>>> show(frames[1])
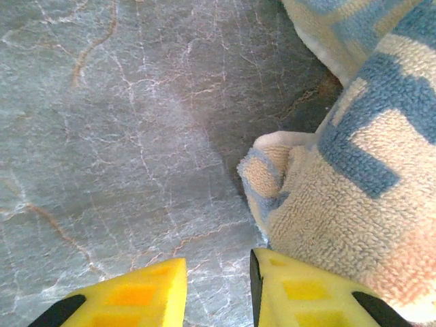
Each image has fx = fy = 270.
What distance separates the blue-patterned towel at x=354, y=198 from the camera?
Roughly 8 cm.

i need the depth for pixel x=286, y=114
Roughly 14 cm.

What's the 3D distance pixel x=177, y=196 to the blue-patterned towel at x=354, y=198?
Roughly 7 cm.

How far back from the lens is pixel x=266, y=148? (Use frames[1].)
Roughly 12 cm.

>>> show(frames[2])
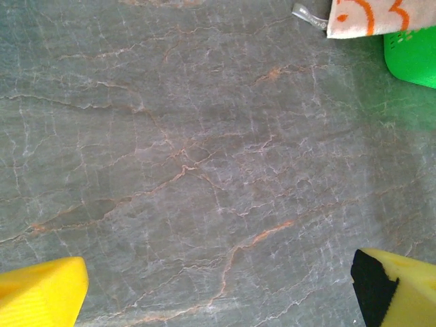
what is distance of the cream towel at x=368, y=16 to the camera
Roughly 34 cm.

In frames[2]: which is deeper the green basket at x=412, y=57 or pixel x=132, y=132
The green basket at x=412, y=57.

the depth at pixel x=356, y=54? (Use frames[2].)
Roughly 37 cm.

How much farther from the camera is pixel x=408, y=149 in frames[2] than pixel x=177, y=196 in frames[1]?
27 cm.

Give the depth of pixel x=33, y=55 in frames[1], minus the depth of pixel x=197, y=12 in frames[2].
-17 cm.

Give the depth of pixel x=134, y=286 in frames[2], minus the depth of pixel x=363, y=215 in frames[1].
14 cm.

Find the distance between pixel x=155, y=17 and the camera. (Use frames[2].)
Roughly 25 cm.

